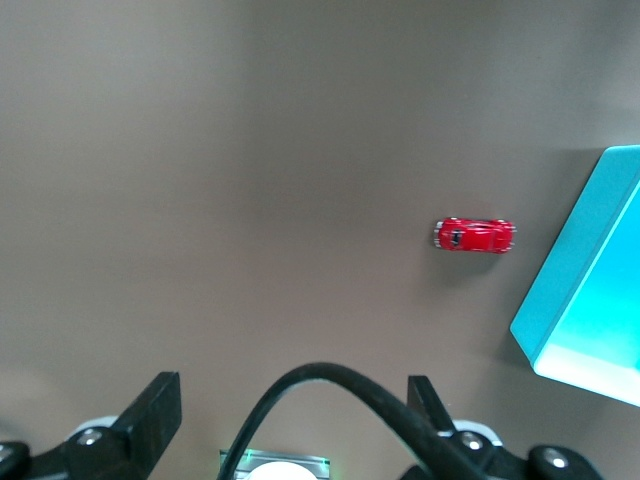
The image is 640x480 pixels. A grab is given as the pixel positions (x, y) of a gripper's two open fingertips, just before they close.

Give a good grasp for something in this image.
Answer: [[465, 260], [469, 202]]

